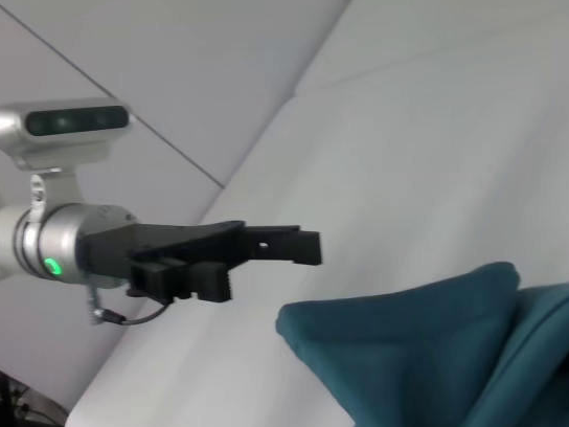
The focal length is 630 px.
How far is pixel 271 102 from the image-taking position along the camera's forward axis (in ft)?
3.348

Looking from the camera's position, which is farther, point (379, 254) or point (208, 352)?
point (208, 352)

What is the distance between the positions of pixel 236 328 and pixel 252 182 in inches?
11.56

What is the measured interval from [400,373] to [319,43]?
809mm

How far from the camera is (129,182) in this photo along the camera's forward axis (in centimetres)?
92.9

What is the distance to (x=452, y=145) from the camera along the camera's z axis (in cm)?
55.4

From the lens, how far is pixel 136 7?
3.004 ft

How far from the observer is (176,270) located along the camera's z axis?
341mm

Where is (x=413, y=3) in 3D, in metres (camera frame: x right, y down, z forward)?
(0.166, -0.270, 0.831)

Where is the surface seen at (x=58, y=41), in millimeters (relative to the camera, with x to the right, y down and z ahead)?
(-310, -235, 872)

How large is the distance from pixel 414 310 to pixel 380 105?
415 mm

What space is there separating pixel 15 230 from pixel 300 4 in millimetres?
710

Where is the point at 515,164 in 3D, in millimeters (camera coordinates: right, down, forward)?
(169, -36, 473)

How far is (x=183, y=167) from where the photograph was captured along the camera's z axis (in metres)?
0.964

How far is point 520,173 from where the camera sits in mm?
462

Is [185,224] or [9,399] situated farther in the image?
[9,399]

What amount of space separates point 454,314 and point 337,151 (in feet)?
1.345

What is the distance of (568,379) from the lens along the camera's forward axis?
0.310 m

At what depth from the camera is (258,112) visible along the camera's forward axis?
1012 millimetres

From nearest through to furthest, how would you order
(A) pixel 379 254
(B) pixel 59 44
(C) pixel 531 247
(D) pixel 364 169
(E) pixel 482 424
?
1. (E) pixel 482 424
2. (C) pixel 531 247
3. (A) pixel 379 254
4. (D) pixel 364 169
5. (B) pixel 59 44

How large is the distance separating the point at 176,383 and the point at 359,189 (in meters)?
0.290

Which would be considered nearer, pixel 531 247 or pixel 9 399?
pixel 531 247

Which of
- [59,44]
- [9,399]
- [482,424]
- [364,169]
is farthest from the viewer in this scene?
[9,399]
